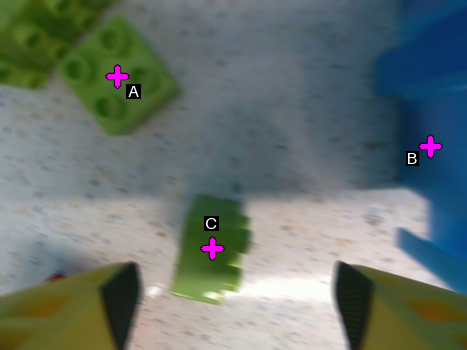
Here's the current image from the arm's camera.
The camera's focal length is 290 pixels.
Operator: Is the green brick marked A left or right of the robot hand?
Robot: left
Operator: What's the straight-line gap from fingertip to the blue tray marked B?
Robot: about 89 millimeters
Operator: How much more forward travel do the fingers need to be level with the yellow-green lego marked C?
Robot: about 9 millimeters
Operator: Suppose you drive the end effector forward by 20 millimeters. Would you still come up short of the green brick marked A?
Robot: yep
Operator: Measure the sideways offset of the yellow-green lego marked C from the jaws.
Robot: left by 9 millimeters
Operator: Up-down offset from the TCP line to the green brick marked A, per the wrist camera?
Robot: up by 58 millimeters
